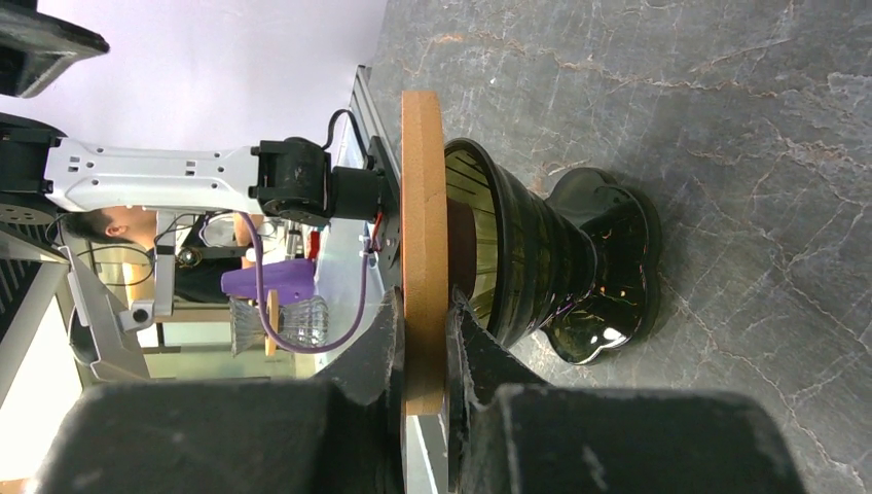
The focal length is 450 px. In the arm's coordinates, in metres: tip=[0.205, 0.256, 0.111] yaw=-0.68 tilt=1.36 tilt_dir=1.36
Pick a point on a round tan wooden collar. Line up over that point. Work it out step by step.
Round tan wooden collar: at (422, 179)
Where the gripper would land: (544, 301)
Error right in the image ≈ 0.035 m (measured in the arm's xy plane; from this camera angle, the point appears left of the landing spot)
Error up in the image ≈ 0.028 m
Image right, in the arm's axes = (cos(yaw), sin(yaw)) = (cos(-0.68), sin(-0.68)) = (0.778, -0.629)
Image up, in the arm's axes = (-sin(yaw), cos(yaw)) = (0.629, 0.778)
Move = error right × image right + error up × image up = 0.035 × (0.778, -0.629) + 0.028 × (0.629, 0.778) = (0.045, 0.000) m
Goal = tip + move = (0.205, 0.256) + (0.045, 0.000) = (0.250, 0.256) m
Distance to move = √(0.045² + 0.000²) = 0.045 m
Lined up to begin with (within 0.02 m)? 0.045 ≥ 0.02, so no
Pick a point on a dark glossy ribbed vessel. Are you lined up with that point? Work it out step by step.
Dark glossy ribbed vessel: at (568, 247)
Where the gripper would land: (544, 301)
Error right in the image ≈ -0.004 m
Error up in the image ≈ 0.022 m
Image right, in the arm's axes = (cos(yaw), sin(yaw)) = (cos(-0.68), sin(-0.68)) = (0.778, -0.629)
Image up, in the arm's axes = (-sin(yaw), cos(yaw)) = (0.629, 0.778)
Move = error right × image right + error up × image up = -0.004 × (0.778, -0.629) + 0.022 × (0.629, 0.778) = (0.011, 0.020) m
Goal = tip + move = (0.205, 0.256) + (0.011, 0.020) = (0.216, 0.276) m
Distance to move = √(0.011² + 0.020²) = 0.023 m
Lined up (within 0.02 m)? 0.023 ≥ 0.02, so no
